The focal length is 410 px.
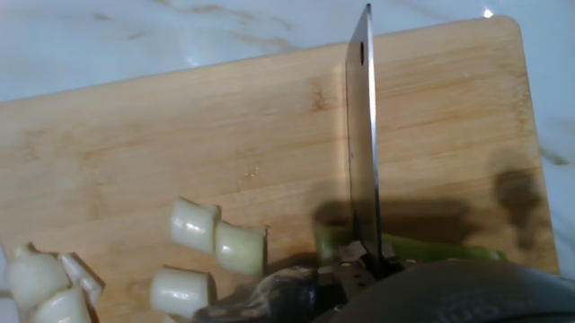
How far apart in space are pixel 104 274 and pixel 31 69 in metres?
0.137

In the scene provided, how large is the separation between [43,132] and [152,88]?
0.068 metres

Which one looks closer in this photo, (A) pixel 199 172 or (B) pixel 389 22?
(A) pixel 199 172

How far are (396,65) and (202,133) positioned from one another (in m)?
0.125

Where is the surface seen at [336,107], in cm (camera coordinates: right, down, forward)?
(2.6, -3.5, 24.8)

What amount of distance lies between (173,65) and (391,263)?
0.189 m

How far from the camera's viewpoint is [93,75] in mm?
260

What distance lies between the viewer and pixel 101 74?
0.260 meters

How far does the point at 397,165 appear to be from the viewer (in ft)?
0.824

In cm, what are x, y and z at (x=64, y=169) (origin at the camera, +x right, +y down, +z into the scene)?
(-13.5, 0.3, 24.1)

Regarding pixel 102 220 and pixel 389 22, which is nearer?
pixel 102 220

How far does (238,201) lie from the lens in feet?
0.810

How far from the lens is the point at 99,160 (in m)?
0.242

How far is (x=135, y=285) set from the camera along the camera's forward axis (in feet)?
0.802

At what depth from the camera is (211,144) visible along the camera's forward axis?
0.804 ft

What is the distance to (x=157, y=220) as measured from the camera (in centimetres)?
24.5
